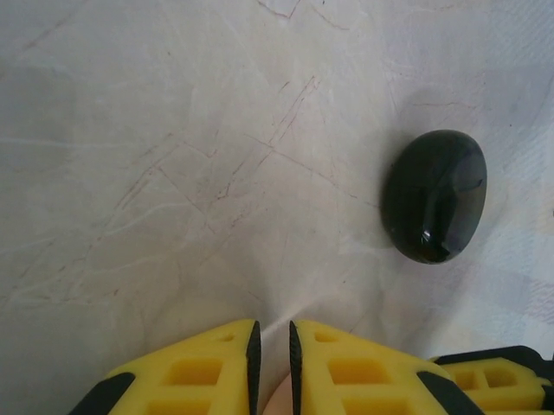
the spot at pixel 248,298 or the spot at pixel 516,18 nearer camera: the spot at pixel 248,298
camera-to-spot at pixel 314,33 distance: 8.9 centimeters
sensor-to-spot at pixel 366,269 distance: 12.4 centimeters
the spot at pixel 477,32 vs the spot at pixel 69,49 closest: the spot at pixel 69,49
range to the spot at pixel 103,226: 6.4 centimeters
